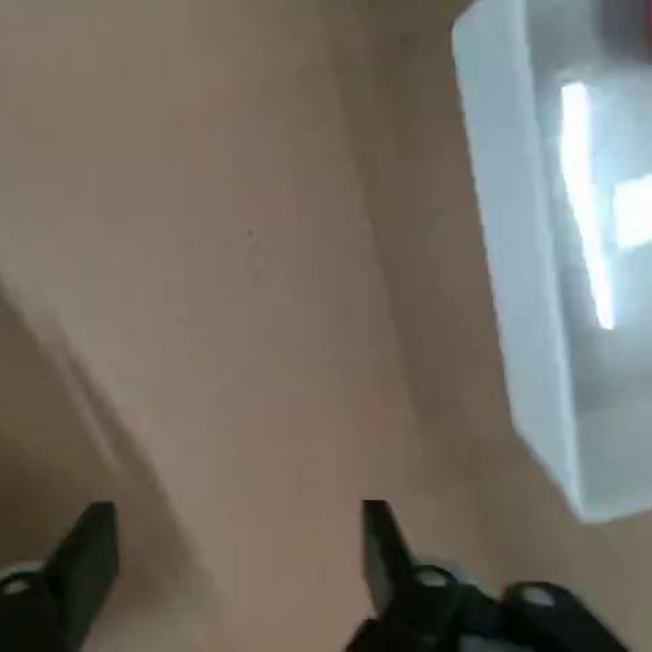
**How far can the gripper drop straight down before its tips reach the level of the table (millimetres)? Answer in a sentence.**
The tool tip's height over the table is 231 millimetres.

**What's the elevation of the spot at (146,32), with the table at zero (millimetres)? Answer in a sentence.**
Relative to the table, the height of the spot at (146,32) is 0 millimetres.

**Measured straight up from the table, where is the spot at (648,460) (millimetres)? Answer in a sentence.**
Relative to the table, the height of the spot at (648,460) is 72 millimetres.

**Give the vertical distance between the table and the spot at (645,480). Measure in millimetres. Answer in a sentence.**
The spot at (645,480) is 88 millimetres above the table.

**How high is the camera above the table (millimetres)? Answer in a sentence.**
The lens's height over the table is 361 millimetres.

